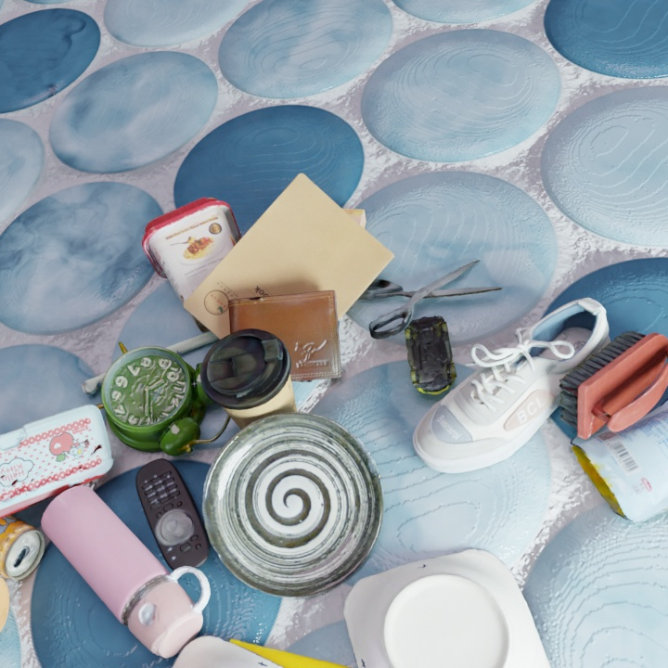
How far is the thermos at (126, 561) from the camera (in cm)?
84.9
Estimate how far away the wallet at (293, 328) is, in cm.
94.7
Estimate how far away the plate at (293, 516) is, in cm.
83.9
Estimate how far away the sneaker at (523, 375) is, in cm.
85.7
